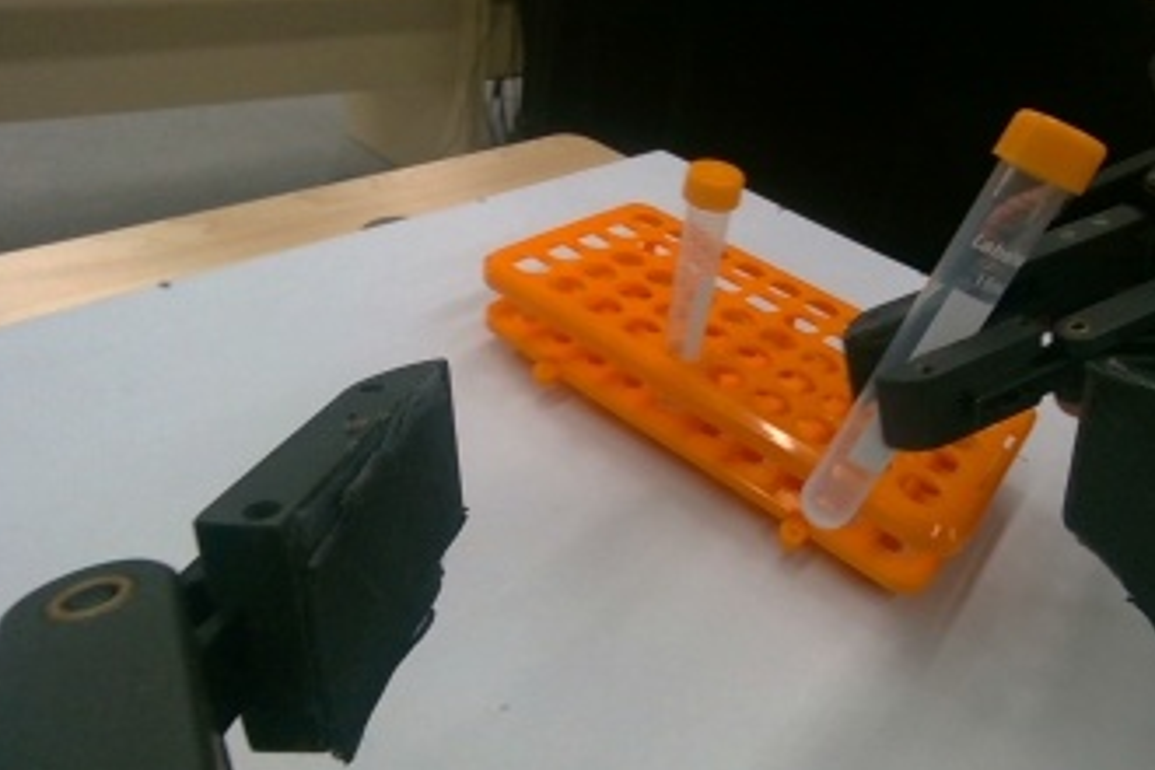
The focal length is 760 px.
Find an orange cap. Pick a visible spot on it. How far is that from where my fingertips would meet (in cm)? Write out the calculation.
Where the fingertips would meet: pixel (753, 402), depth ≈ 11.2 cm
Orange cap: pixel (1044, 148), depth ≈ 15.9 cm
Ahead = object depth − fingertip depth = 15.9 − 11.2 = 4.7 cm
Right of the fingertips ≈ 6.6 cm
Down from the fingertips ≈ -5.2 cm
Total distance = √(ahead² + right² + down²) = √(4.7² + 6.6² + (-5.2)²) = 9.6 cm
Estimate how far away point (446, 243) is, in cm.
45.7
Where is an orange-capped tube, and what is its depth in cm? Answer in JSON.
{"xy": [715, 180], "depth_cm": 27.1}
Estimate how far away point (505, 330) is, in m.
0.37
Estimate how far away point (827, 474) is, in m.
0.20
